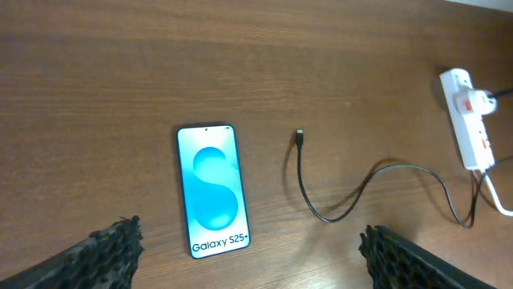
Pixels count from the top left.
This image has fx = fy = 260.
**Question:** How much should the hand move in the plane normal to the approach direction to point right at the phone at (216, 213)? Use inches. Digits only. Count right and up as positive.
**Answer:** (-1.9, -5.7)

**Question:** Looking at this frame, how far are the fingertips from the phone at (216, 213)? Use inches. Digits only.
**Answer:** 9.3

